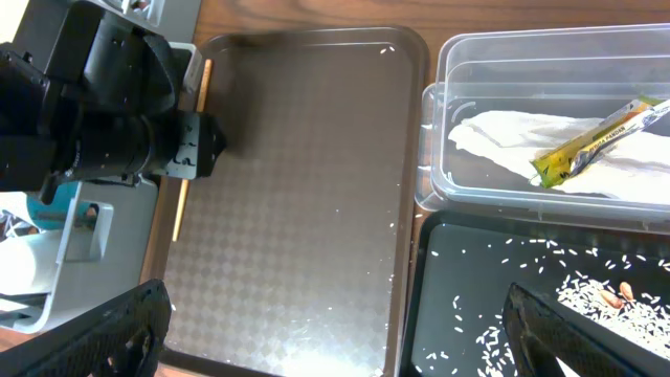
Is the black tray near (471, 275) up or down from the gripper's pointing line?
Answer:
Down
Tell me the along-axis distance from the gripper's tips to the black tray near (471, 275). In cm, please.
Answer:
Roughly 19.3 cm
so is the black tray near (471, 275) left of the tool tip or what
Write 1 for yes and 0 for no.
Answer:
0
